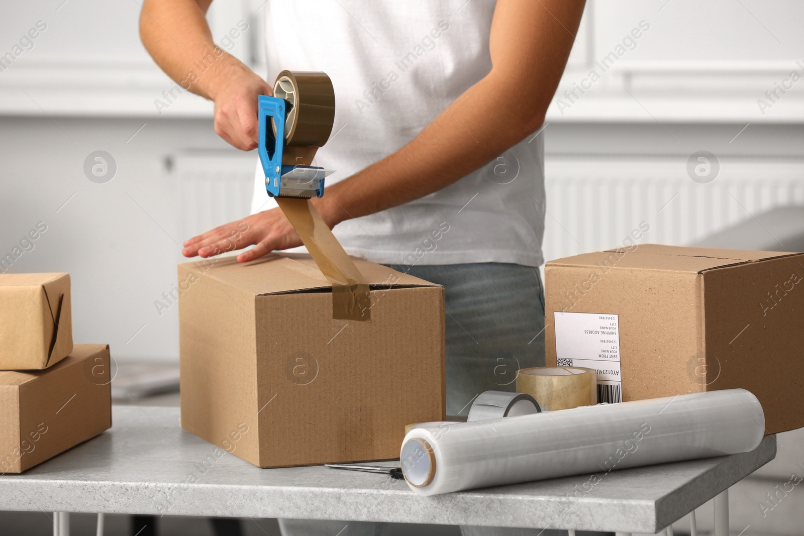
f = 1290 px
the small cardboard box near 305,361 width across - 0.9 ft
the roll of stretch wrap film near 581,440 real-world length - 1.5 ft
